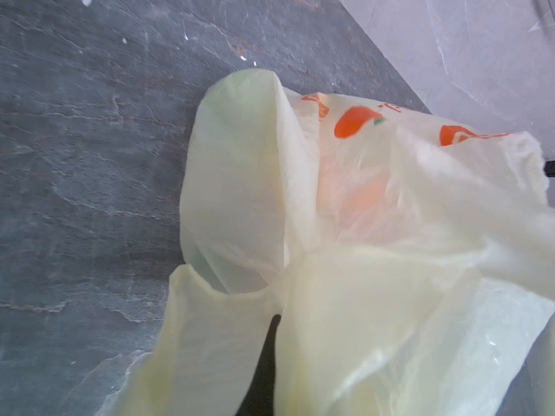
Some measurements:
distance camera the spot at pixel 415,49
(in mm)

About 468 millimeters

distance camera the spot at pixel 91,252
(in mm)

About 149 millimeters

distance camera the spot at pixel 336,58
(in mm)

About 358 millimeters

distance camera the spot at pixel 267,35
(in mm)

About 279 millimeters

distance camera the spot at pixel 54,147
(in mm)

About 150 millimeters

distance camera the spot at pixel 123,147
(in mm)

About 170 millimeters

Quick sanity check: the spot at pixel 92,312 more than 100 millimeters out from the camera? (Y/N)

Y

